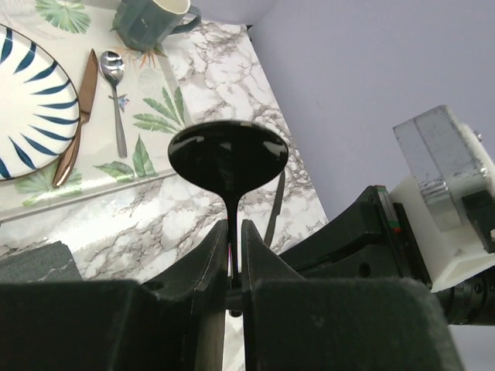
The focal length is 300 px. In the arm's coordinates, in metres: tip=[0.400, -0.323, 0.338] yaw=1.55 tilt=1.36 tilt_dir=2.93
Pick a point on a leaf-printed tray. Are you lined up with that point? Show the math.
Leaf-printed tray: pixel (148, 116)
Spot straight below the gripper: (74, 282)
Error right in the picture ≈ 0.051 m
Error up in the picture ≈ 0.261 m
Picture right, in the arm's axes = (cos(yaw), sin(yaw)) = (cos(1.55), sin(1.55)) = (0.021, 1.000)
Picture up, in the arm's axes = (-sin(yaw), cos(yaw)) = (-1.000, 0.021)
Move = error right * picture right + error up * picture up = 0.051 * (0.021, 1.000) + 0.261 * (-1.000, 0.021) = (-0.260, 0.056) m
New position = tip + move = (0.400, -0.323) + (-0.260, 0.056) = (0.140, -0.267) m
Length of the move = sqrt((-0.260)^2 + 0.056^2) = 0.266 m
Lined up (within 0.02 m)? 0.266 >= 0.02, so no
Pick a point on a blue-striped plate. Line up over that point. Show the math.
Blue-striped plate: pixel (31, 101)
Spot straight below the gripper: (74, 282)
Error right in the picture ≈ -0.097 m
Error up in the picture ≈ 0.205 m
Picture right, in the arm's axes = (cos(yaw), sin(yaw)) = (cos(1.55), sin(1.55)) = (0.021, 1.000)
Picture up, in the arm's axes = (-sin(yaw), cos(yaw)) = (-1.000, 0.021)
Move = error right * picture right + error up * picture up = -0.097 * (0.021, 1.000) + 0.205 * (-1.000, 0.021) = (-0.207, -0.093) m
New position = tip + move = (0.400, -0.323) + (-0.207, -0.093) = (0.193, -0.416) m
Length of the move = sqrt((-0.207)^2 + (-0.093)^2) = 0.227 m
Lined up already (within 0.02 m)? 0.227 >= 0.02, so no
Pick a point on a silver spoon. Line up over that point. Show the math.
Silver spoon: pixel (112, 68)
Spot straight below the gripper: (74, 282)
Error right in the picture ≈ -0.020 m (as if seen from straight overhead; perspective puts the point's pixel right of the landing spot)
Error up in the picture ≈ 0.303 m
Picture right, in the arm's axes = (cos(yaw), sin(yaw)) = (cos(1.55), sin(1.55)) = (0.021, 1.000)
Picture up, in the arm's axes = (-sin(yaw), cos(yaw)) = (-1.000, 0.021)
Move = error right * picture right + error up * picture up = -0.020 * (0.021, 1.000) + 0.303 * (-1.000, 0.021) = (-0.303, -0.014) m
New position = tip + move = (0.400, -0.323) + (-0.303, -0.014) = (0.097, -0.337) m
Length of the move = sqrt((-0.303)^2 + (-0.014)^2) = 0.303 m
Lined up already (within 0.02 m)? 0.303 >= 0.02, so no
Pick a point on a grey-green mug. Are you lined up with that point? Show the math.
Grey-green mug: pixel (151, 18)
Spot straight below the gripper: (74, 282)
Error right in the picture ≈ 0.002 m
Error up in the picture ≈ 0.367 m
Picture right, in the arm's axes = (cos(yaw), sin(yaw)) = (cos(1.55), sin(1.55)) = (0.021, 1.000)
Picture up, in the arm's axes = (-sin(yaw), cos(yaw)) = (-1.000, 0.021)
Move = error right * picture right + error up * picture up = 0.002 * (0.021, 1.000) + 0.367 * (-1.000, 0.021) = (-0.367, 0.010) m
New position = tip + move = (0.400, -0.323) + (-0.367, 0.010) = (0.033, -0.313) m
Length of the move = sqrt((-0.367)^2 + 0.010^2) = 0.367 m
Lined up (within 0.02 m)? 0.367 >= 0.02, so no
